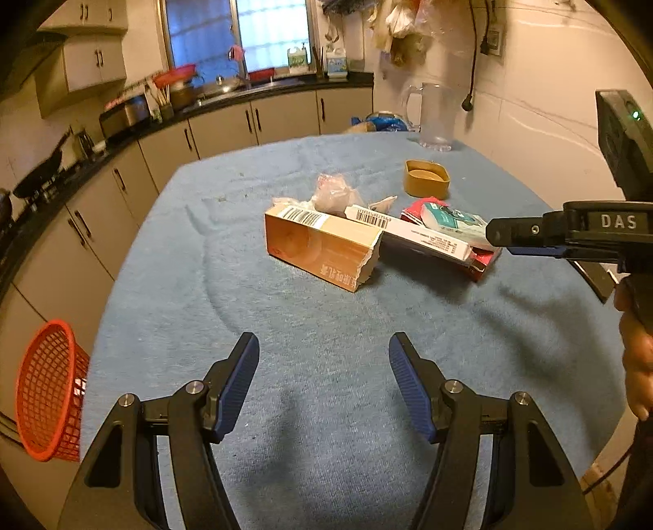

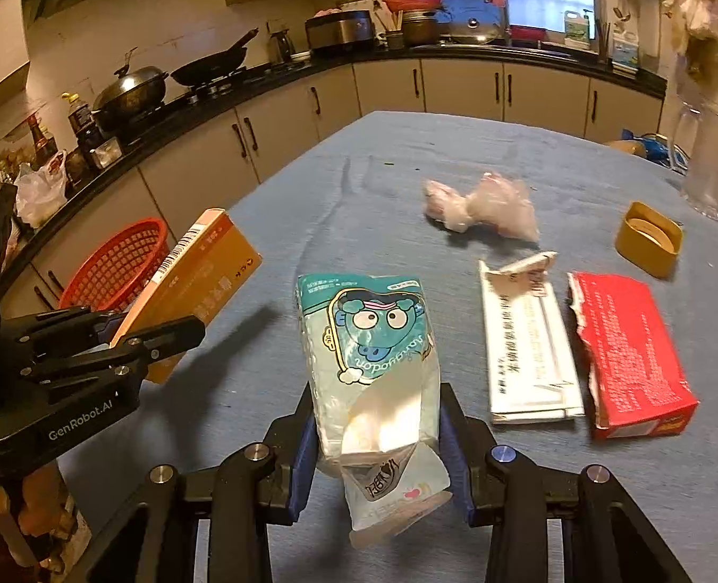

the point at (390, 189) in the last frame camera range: 334 mm.
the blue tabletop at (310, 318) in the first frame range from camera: 199 mm.
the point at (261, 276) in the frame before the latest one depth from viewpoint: 233 mm.
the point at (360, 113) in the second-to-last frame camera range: 1276 mm.
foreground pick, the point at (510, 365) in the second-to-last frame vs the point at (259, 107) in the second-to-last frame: The point at (510, 365) in the second-to-last frame.
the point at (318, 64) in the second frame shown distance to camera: 1156 mm.
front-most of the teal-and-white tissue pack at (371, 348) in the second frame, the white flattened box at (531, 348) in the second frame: The teal-and-white tissue pack.
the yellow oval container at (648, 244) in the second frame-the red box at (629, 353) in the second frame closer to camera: The red box.
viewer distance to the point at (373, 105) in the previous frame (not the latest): 1240 mm.
